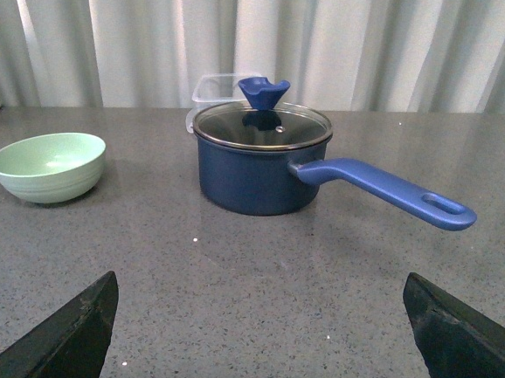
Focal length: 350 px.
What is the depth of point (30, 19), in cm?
71.0
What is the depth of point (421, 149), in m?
0.60
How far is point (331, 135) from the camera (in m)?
0.40
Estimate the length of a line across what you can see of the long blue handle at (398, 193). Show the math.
True size ≈ 15.9 cm
Edges: (306, 163), (475, 219)
Size in pixels = √((475 - 306)² + (219 - 163)²) = 178 px
